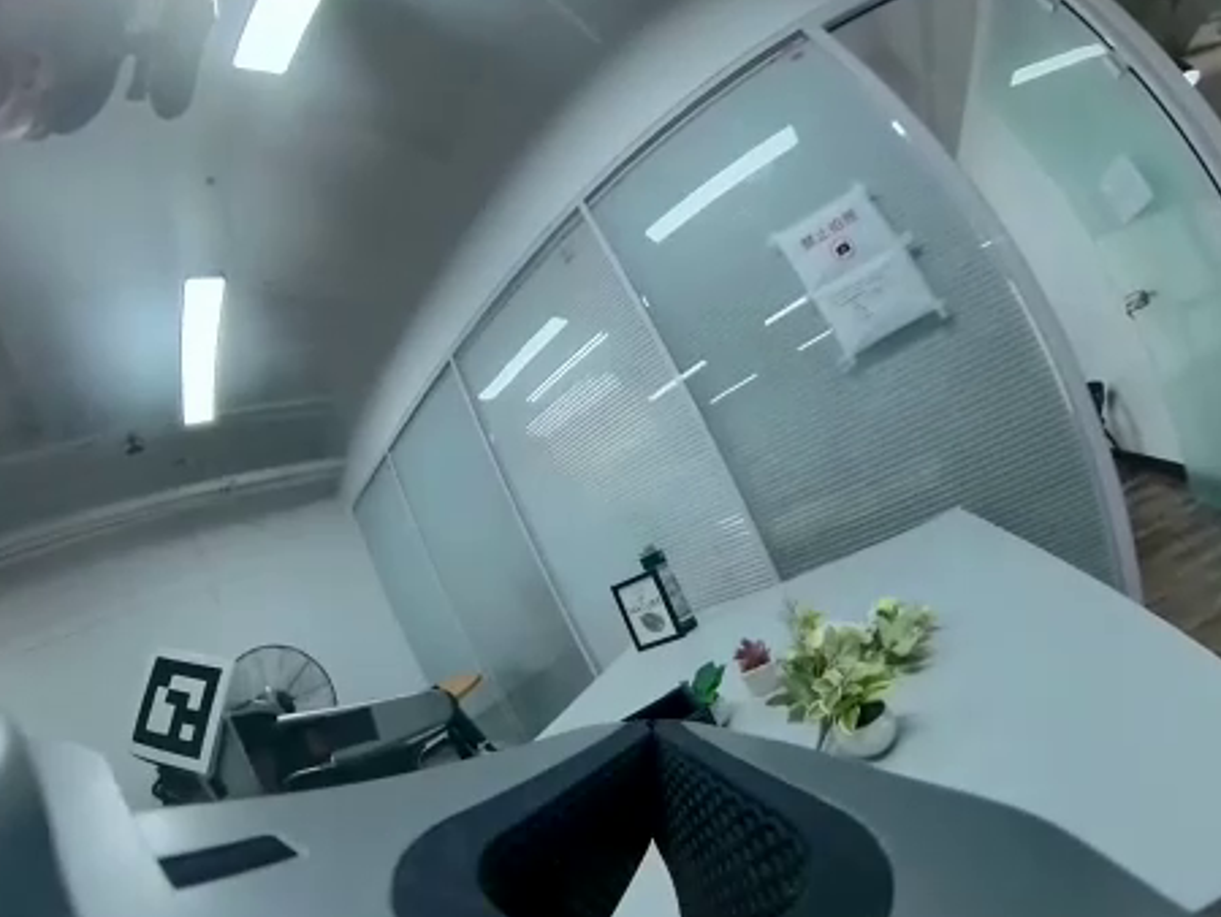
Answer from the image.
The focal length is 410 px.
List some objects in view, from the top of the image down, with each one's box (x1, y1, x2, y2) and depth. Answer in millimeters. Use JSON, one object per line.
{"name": "white paper sign", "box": [773, 184, 942, 355], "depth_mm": 1054}
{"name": "black picture frame", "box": [610, 572, 686, 651], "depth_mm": 1129}
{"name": "green potted plant", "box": [771, 600, 936, 760], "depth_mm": 381}
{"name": "small red potted plant", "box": [733, 638, 779, 700], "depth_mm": 587}
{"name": "green potted plant", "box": [686, 662, 727, 724], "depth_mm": 554}

